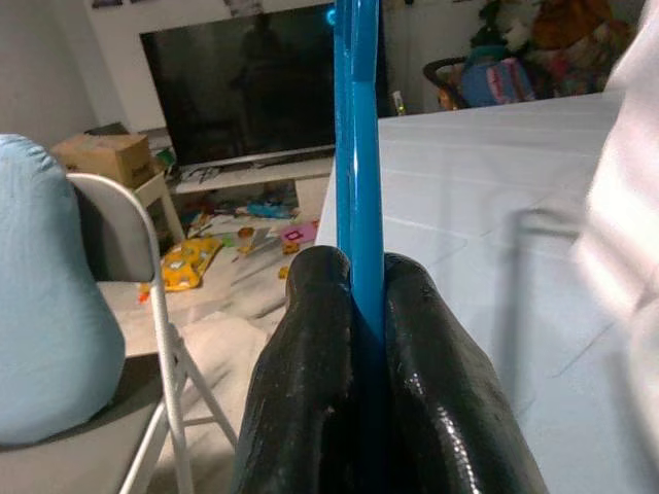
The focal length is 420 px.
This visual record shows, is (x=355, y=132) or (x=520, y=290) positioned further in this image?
(x=520, y=290)

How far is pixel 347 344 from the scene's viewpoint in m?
0.065

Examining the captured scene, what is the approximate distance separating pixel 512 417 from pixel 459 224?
296 millimetres

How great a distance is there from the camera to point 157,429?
0.637 metres

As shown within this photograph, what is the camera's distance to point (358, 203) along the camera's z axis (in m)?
0.086

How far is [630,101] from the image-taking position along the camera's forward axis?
0.201m

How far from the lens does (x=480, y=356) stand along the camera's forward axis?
66mm

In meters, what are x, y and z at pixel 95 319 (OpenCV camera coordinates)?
(-0.364, 0.107, 0.631)

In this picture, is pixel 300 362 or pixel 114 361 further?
pixel 114 361

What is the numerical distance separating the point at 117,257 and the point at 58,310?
0.377 feet

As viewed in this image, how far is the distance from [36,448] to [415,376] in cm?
76.9

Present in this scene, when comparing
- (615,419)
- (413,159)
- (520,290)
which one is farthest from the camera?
(413,159)

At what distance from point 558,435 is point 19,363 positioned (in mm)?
702

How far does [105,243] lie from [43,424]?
11.01 inches

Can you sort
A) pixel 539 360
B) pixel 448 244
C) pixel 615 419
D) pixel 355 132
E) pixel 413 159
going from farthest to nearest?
1. pixel 413 159
2. pixel 448 244
3. pixel 539 360
4. pixel 615 419
5. pixel 355 132

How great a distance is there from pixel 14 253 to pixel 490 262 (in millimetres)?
650

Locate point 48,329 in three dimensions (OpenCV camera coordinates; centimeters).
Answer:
(-41.6, 11.7, 60.5)

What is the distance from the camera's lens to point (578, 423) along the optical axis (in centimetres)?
16.9

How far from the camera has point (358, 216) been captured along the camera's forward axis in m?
0.084

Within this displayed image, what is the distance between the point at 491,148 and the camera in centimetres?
51.7

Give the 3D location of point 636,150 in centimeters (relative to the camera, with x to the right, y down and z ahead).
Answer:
(13.7, -4.5, 18.9)

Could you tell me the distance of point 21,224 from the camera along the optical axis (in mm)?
601

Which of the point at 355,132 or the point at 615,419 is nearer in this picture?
the point at 355,132
